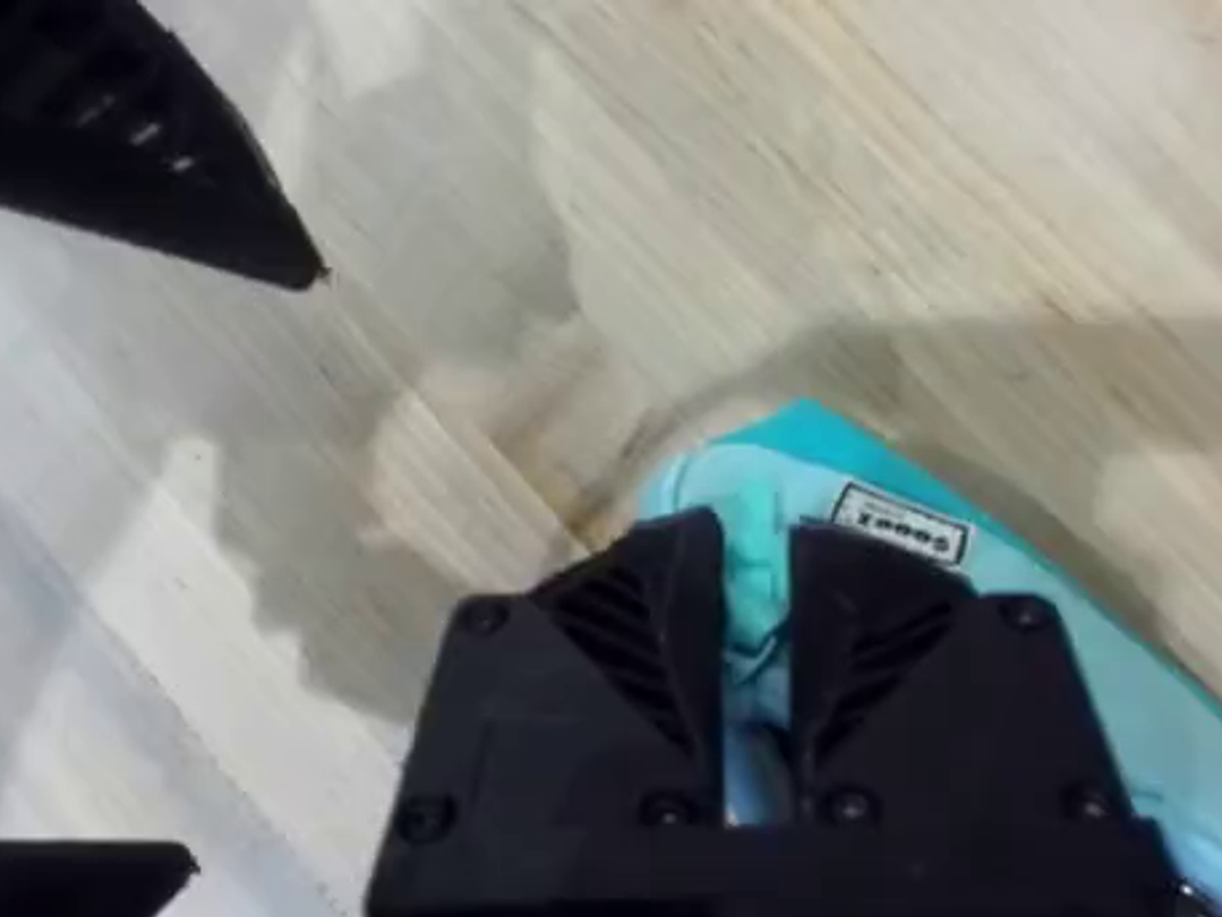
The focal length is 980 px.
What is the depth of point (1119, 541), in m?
0.27
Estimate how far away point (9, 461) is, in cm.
31.6
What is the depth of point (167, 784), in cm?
31.4
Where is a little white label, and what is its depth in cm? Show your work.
Position in the image: (875, 511)
Opposite edges: (837, 499), (965, 547)
Size in pixels = sqrt((965 - 837)^2 + (547 - 499)^2) = 137 px
True size: about 3.2 cm
Distance from the camera = focal length * true size / size in pixels = 980 * 3.2 / 137 = 22.9 cm
